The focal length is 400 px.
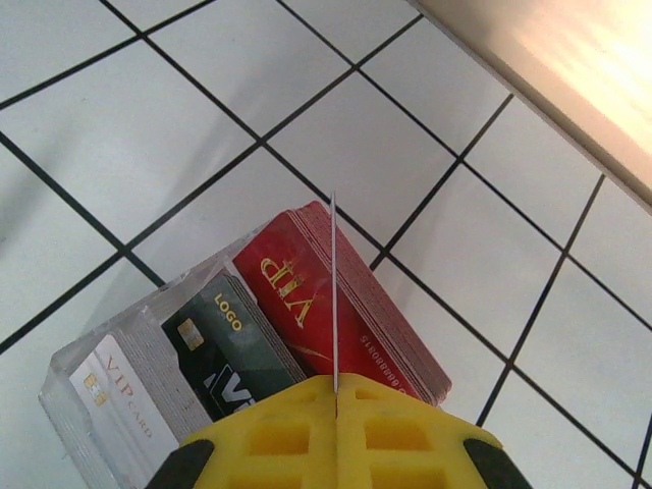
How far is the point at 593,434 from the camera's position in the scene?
238 millimetres

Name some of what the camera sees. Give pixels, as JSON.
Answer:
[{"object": "edge-on card", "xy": [334, 295]}]

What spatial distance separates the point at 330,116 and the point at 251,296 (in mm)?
160

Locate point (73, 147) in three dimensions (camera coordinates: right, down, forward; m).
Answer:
(-0.132, -0.053, 0.208)

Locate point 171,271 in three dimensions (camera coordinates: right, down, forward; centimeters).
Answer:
(-7.7, 1.1, 20.1)

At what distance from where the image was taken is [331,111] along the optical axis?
267 millimetres

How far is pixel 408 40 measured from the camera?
316mm

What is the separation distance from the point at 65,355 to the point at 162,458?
0.174ft

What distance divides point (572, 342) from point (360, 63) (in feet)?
0.79

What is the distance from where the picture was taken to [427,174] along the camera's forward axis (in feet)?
0.89

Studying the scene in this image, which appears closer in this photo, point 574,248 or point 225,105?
point 225,105

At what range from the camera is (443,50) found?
0.32 m

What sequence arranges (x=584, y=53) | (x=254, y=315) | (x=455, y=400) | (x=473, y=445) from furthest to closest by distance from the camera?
1. (x=584, y=53)
2. (x=455, y=400)
3. (x=254, y=315)
4. (x=473, y=445)

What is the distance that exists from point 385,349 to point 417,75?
24.0 cm

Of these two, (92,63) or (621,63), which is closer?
(92,63)

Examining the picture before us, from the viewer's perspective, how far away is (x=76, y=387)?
0.14 metres

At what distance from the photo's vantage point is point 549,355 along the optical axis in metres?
0.25

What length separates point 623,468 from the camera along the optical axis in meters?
0.24
